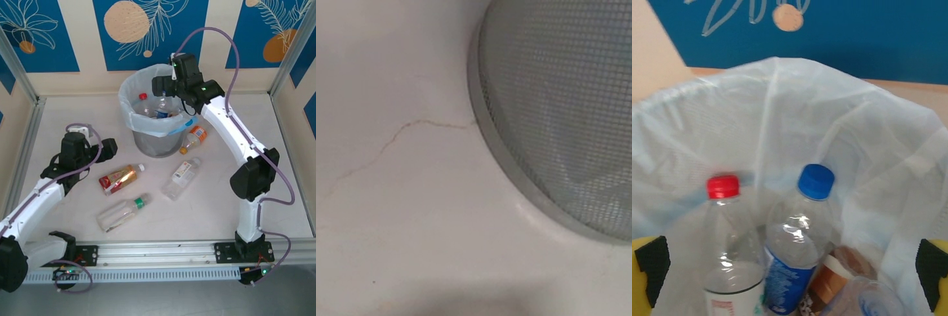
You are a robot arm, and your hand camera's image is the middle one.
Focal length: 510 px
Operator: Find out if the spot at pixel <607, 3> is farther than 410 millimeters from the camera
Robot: no
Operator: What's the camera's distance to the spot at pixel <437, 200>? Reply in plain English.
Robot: In this image, the depth of the spot at pixel <437, 200> is roughly 296 millimeters.
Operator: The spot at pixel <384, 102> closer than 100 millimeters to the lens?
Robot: no
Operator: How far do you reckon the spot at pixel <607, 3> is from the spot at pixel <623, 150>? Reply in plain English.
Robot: The distance separating the spot at pixel <607, 3> and the spot at pixel <623, 150> is roughly 72 millimeters.
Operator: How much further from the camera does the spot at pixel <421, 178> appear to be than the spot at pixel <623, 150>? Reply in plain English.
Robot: Seen from the camera, the spot at pixel <421, 178> lies further off than the spot at pixel <623, 150> by about 47 millimeters.
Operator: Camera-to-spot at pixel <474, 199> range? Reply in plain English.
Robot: The spot at pixel <474, 199> is at a depth of 306 millimeters.
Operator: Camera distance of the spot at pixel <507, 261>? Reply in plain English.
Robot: The range from the camera to the spot at pixel <507, 261> is 303 millimeters.
